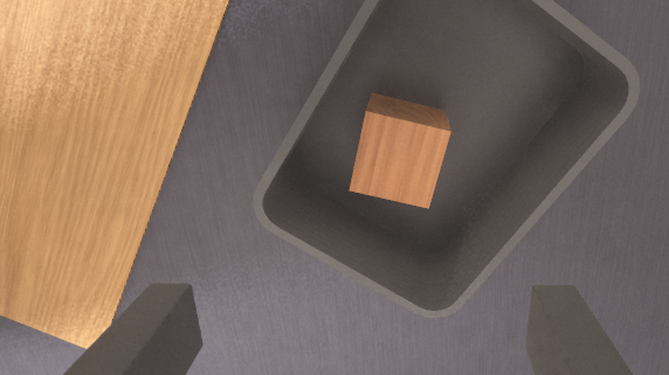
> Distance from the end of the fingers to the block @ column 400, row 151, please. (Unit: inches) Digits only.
3.3
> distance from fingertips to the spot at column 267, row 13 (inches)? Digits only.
5.5
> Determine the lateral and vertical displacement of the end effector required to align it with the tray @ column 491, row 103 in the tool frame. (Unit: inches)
right 1.8 / up 1.1
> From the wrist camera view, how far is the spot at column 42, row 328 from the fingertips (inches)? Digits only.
9.2
